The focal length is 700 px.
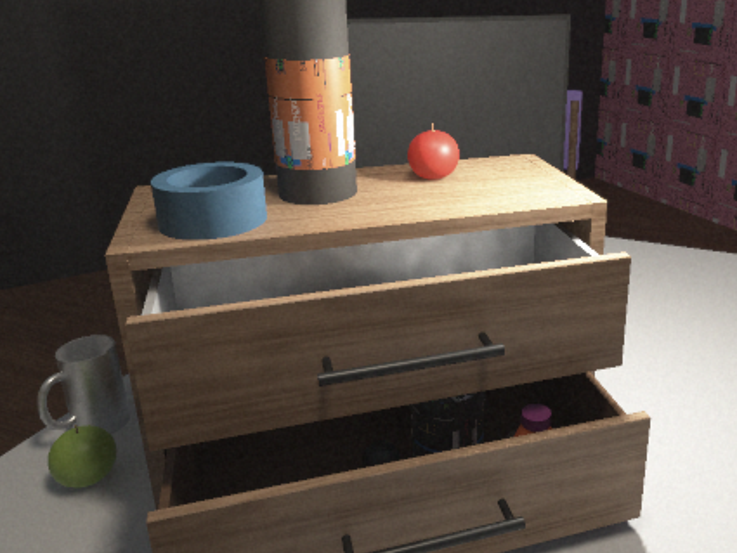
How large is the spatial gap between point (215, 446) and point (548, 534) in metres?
0.38

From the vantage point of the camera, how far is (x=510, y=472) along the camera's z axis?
25.57 inches

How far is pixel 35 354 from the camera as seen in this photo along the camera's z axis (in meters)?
2.58

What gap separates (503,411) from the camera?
34.94 inches

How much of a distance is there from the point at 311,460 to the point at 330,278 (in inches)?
8.23

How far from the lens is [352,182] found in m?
0.79

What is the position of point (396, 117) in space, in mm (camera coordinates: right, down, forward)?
(57, -320, 1390)

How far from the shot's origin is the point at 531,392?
2.930ft

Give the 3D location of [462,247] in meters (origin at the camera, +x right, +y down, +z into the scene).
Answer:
(0.117, -0.037, 0.860)

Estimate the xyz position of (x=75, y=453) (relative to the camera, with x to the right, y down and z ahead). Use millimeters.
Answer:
(-312, 190, 835)

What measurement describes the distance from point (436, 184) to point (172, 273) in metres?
0.31

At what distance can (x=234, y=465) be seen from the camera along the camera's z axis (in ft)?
2.77

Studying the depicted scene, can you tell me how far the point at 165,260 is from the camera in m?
0.69

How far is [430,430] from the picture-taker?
2.526ft

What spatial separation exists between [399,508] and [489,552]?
4.51 inches

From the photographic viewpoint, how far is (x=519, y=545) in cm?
68.8
